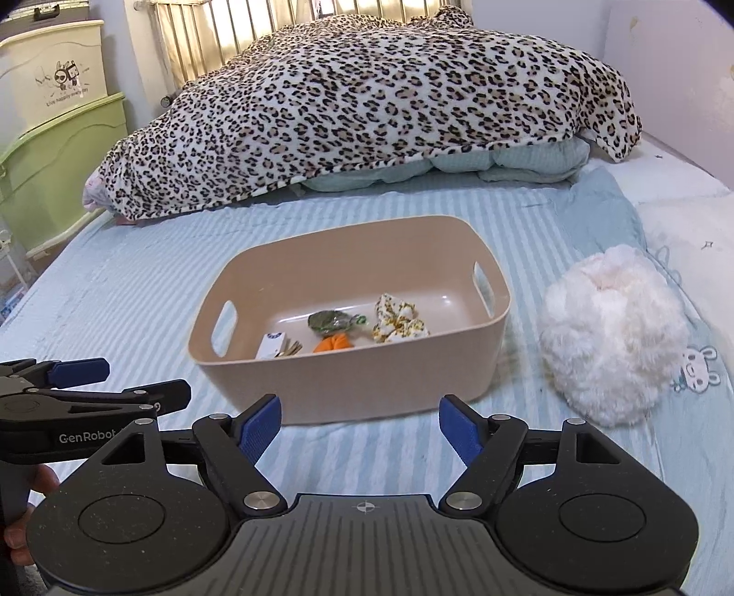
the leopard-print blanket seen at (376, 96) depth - 58.0 cm
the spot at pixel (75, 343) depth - 49.2 cm
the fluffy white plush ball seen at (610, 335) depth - 25.3 cm
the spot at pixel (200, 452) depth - 8.0 cm
